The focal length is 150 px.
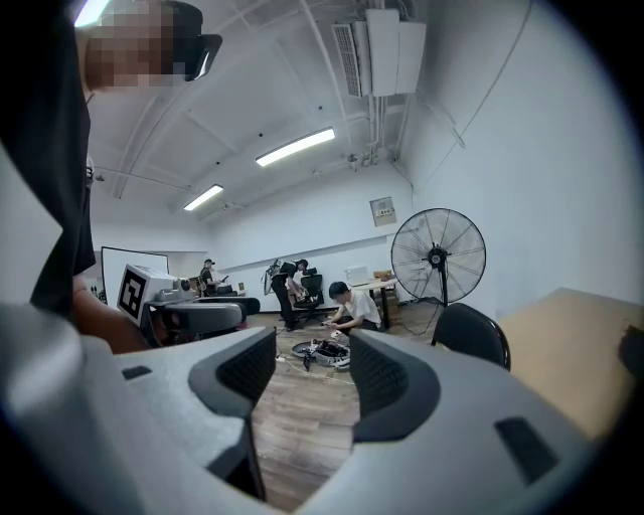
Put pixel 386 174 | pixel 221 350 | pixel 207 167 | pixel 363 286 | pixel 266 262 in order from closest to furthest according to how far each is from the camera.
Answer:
pixel 221 350 < pixel 363 286 < pixel 207 167 < pixel 386 174 < pixel 266 262

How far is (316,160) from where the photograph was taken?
2.891m

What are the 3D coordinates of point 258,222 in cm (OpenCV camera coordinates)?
(-146.3, -95.9, 393.0)

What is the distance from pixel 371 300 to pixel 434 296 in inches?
32.06

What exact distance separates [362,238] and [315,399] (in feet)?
9.414

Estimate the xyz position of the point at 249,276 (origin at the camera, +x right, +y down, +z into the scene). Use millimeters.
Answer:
(-1846, 525, 4247)

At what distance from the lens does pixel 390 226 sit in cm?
293.7

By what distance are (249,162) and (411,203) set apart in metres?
3.460

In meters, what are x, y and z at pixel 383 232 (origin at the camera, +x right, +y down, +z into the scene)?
(1.503, -0.533, 2.993)

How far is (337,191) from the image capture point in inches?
128.67

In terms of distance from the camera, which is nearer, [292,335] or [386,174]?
[292,335]

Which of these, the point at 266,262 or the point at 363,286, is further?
the point at 266,262

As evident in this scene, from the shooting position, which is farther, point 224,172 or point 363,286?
point 224,172

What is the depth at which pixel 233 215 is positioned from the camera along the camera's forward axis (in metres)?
4.195

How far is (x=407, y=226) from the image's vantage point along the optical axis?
3.873 feet

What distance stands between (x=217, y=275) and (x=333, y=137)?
499.3cm

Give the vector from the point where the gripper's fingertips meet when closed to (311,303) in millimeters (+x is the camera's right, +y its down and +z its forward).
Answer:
(-10, 818, 2755)

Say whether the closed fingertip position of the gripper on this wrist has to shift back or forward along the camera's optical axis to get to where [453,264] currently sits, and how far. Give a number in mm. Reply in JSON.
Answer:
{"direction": "forward", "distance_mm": 846}

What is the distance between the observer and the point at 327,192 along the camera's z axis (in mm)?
3339

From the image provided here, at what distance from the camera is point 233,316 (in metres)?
0.140

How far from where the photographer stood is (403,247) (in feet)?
4.089

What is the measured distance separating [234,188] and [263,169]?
956 mm

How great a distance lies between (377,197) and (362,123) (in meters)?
1.507

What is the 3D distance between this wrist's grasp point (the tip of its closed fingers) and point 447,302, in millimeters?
1560

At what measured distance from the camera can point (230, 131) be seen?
6.194ft

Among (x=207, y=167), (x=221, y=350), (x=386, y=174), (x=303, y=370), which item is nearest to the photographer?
(x=221, y=350)

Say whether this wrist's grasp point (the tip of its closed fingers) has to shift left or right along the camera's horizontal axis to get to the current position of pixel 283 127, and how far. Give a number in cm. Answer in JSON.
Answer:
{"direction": "left", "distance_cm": 47.6}
